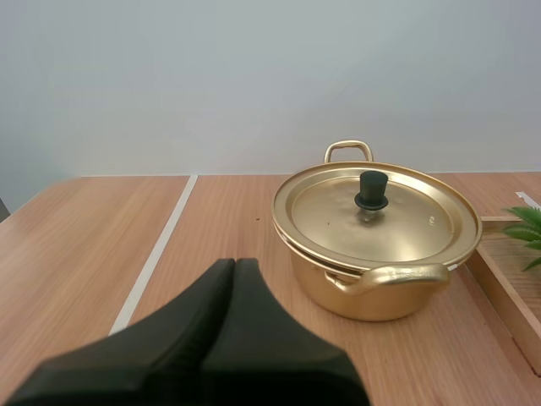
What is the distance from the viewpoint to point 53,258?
13.79 inches

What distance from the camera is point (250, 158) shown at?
0.490 m

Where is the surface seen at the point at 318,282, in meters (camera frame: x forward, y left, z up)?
(0.258, -0.033, -0.063)

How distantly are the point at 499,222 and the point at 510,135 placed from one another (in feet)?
0.608

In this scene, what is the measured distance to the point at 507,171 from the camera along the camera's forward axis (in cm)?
48.3

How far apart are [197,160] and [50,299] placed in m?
0.263

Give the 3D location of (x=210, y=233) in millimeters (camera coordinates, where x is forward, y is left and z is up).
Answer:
(382, 77, -37)

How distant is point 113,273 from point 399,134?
0.398m

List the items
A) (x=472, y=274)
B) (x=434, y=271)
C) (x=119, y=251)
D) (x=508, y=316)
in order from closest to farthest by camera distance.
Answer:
1. (x=434, y=271)
2. (x=508, y=316)
3. (x=472, y=274)
4. (x=119, y=251)

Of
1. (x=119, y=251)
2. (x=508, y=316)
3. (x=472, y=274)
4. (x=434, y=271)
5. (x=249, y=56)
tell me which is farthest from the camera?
(x=249, y=56)

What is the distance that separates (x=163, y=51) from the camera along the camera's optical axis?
41.3 centimetres

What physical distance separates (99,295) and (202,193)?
197 mm

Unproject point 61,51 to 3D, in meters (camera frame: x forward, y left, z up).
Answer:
(0.417, 0.276, 0.194)

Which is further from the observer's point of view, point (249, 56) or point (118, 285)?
point (249, 56)

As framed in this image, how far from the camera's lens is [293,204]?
0.984 ft

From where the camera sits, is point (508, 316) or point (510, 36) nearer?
point (508, 316)

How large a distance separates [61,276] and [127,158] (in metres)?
0.221

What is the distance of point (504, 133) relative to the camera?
0.454 meters

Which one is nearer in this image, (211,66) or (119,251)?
(119,251)

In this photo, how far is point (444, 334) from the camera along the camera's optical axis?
0.258 meters

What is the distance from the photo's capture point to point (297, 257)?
0.263 m

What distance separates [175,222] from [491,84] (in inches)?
17.34

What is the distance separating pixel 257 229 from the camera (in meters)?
0.386
